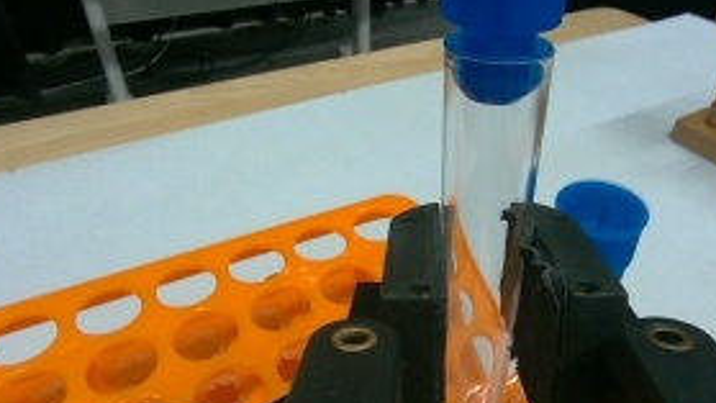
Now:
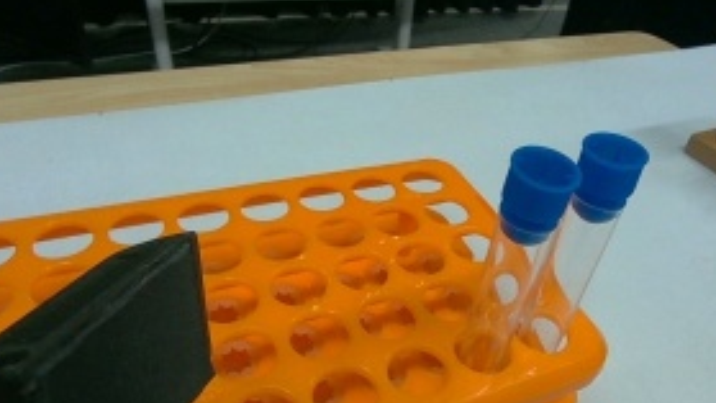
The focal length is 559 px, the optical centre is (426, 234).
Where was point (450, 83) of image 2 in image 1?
[408, 89]
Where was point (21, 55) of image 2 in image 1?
out of view
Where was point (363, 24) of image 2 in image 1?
[320, 24]
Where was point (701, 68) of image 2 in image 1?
[677, 42]
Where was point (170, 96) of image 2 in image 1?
[97, 138]
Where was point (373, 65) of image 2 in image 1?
[323, 76]
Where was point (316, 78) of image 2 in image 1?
[262, 98]
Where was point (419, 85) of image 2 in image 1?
[374, 96]
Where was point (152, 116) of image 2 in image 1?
[71, 168]
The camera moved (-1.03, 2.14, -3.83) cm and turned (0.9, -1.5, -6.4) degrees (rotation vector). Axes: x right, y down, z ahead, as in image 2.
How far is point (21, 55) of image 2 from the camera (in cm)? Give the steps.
Same point in image 1: out of view, so can't triangulate
Depth by eye ≈ 161.1 cm
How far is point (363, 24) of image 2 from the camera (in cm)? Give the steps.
Same point in image 1: (320, 24)
Lens distortion: small
Without the rotation = (320, 24) rotated by (-0.9, 1.5, 6.4) degrees = (359, 25)
Parallax in x = 359 − 363 = -4 px, too small to triangulate
Depth by eye ≈ 220.9 cm
